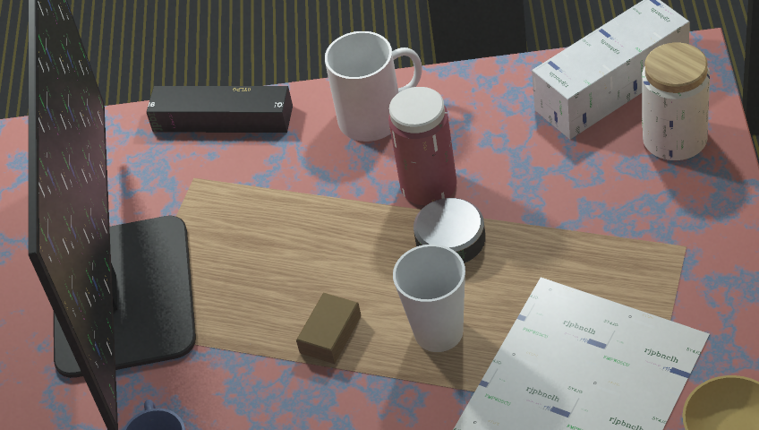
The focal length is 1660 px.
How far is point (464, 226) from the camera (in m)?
1.99
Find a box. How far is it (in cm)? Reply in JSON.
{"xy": [603, 66], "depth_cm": 207.3}
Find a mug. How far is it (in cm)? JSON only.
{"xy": [366, 92], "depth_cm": 207.6}
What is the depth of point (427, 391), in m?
1.88
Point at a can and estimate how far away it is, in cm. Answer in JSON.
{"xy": [451, 227], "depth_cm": 198.6}
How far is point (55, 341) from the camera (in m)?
1.98
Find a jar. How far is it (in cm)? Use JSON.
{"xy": [422, 145], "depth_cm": 197.0}
